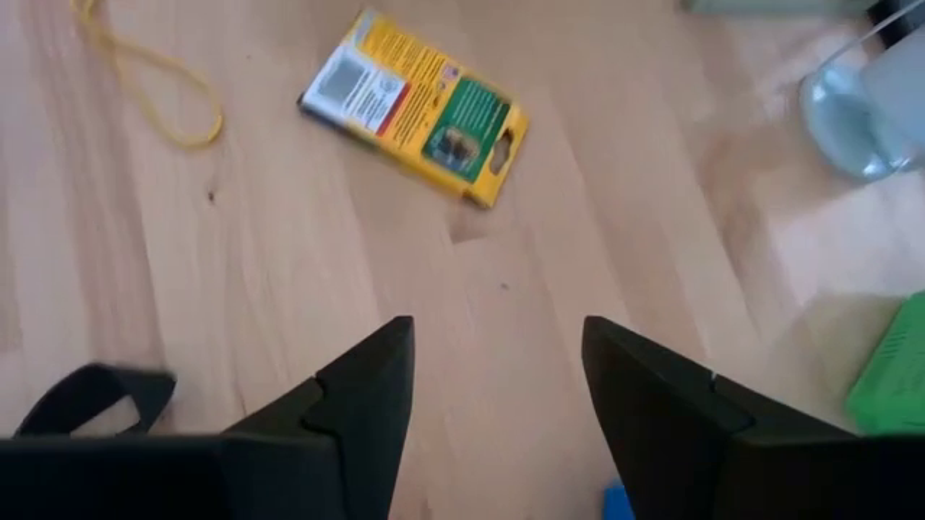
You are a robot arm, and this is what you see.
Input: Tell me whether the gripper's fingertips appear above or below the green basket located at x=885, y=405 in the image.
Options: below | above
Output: above
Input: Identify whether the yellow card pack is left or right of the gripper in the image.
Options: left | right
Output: left
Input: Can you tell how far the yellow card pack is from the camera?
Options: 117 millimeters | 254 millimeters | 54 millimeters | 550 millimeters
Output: 254 millimeters
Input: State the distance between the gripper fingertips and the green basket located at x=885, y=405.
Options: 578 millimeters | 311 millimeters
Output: 311 millimeters
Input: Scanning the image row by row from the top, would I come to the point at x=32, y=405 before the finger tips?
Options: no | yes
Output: no
